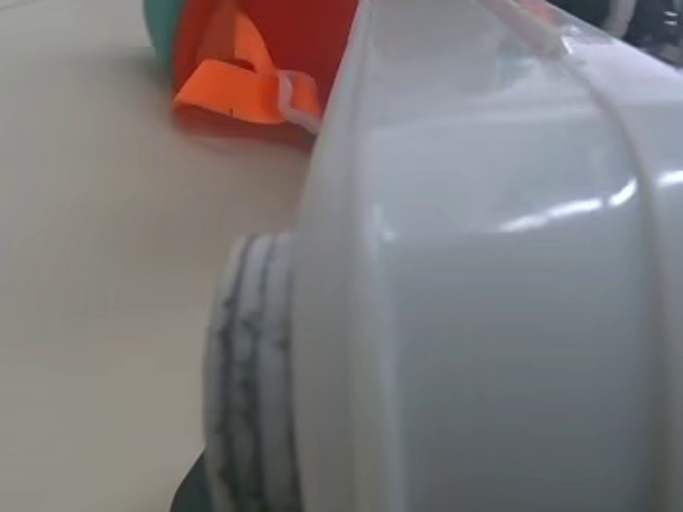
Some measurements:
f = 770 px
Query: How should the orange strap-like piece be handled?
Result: Grip it gently by a loose part and lift slowly, in case it is attached to something.
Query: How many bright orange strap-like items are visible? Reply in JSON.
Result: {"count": 1}
Query: What's the depth to the spot at pixel x=387, y=319? Measure in millimeters. Number only.
Result: 50
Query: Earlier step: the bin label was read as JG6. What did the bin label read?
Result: The bin label read JG6.
Query: In three-dimensional space, how far apart are the point at x=567, y=383 and the spot at pixel x=323, y=167? Measure in millimeters. Number only.
Result: 26
Query: Report the depth value at the point at x=567, y=383. Measure in millimeters. Number only.
Result: 50
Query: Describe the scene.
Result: A glossy, pale grey-white object fills the right side of the view, with a ridged white part with dark lines sticking out on its left. Behind it, near the top, are a bright orange strap-like piece, something red and something teal. They are on or above a plain, pale surface.
Query: What depth does the camera see the spot at pixel x=596, y=470 at? Measure in millimeters. Number only.
Result: 50
